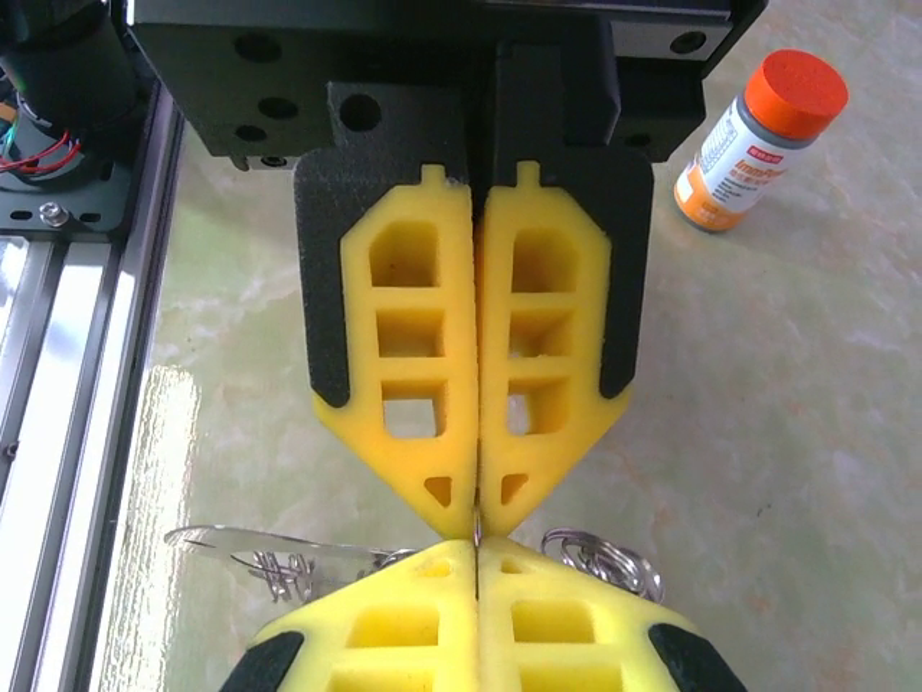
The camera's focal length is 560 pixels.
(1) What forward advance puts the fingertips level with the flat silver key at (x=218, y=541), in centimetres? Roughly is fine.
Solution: around 13 cm
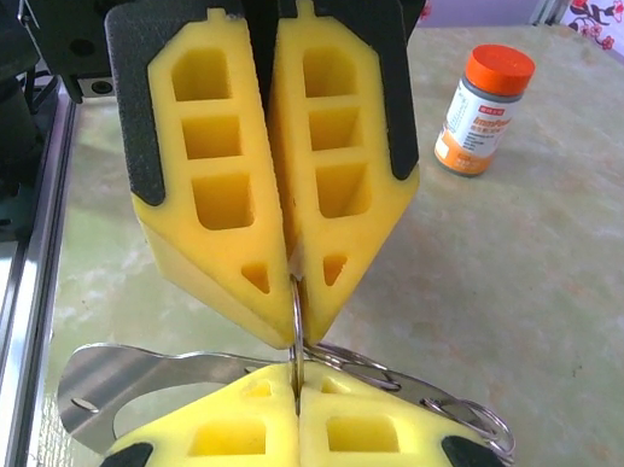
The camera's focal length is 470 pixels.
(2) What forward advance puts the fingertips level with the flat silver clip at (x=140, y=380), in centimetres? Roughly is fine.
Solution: around 5 cm
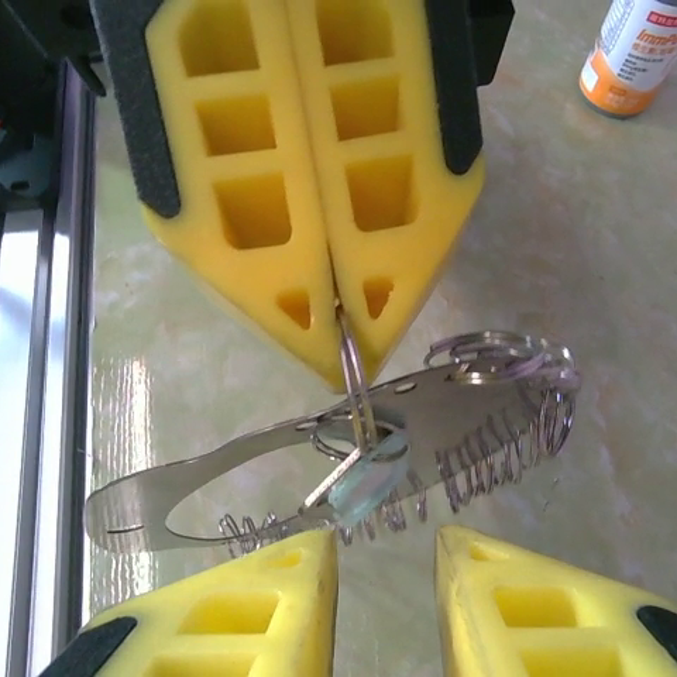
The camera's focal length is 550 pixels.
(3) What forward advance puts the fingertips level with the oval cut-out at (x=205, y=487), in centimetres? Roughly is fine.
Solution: around 14 cm
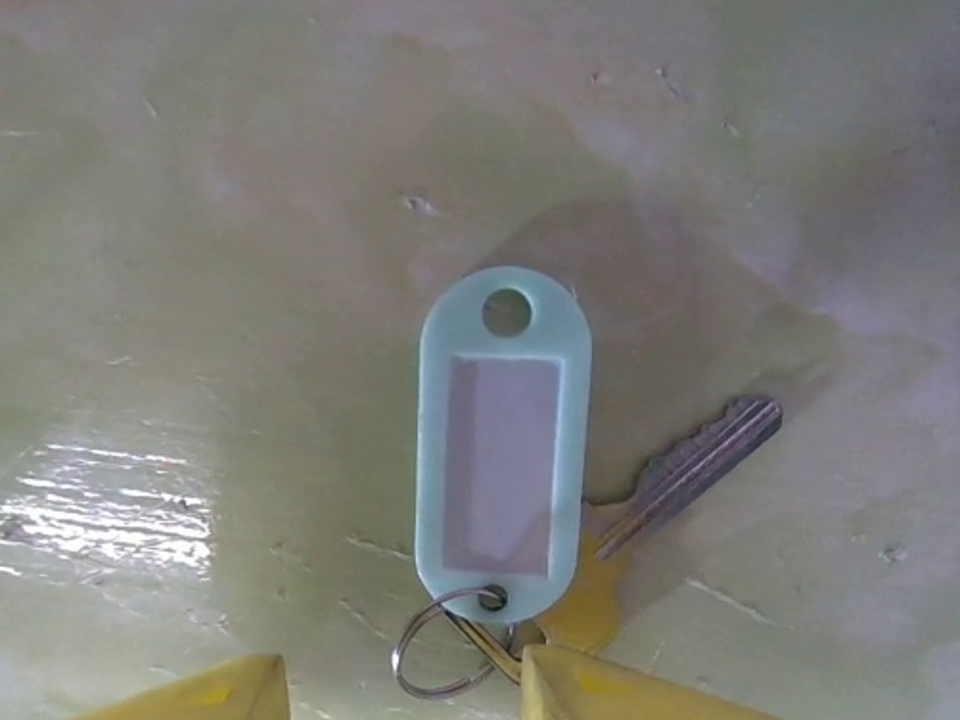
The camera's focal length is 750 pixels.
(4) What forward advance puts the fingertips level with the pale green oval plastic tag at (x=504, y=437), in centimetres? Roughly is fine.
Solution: around 2 cm
